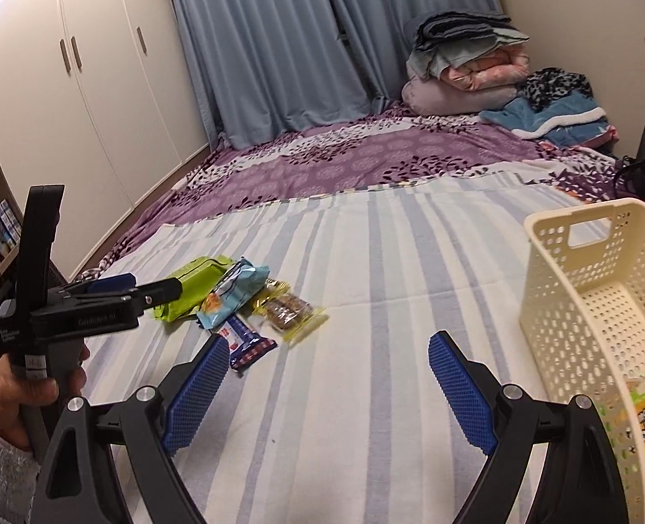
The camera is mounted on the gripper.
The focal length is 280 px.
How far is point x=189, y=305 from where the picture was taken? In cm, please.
36.1 centimeters.

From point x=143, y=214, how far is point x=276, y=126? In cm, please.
87.3 centimeters.

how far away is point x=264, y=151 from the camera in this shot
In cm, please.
130.3 centimeters.

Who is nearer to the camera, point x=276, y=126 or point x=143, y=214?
Point x=143, y=214.

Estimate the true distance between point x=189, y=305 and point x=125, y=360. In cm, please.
14.6 centimeters.

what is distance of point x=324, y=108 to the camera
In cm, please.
136.9 centimeters.

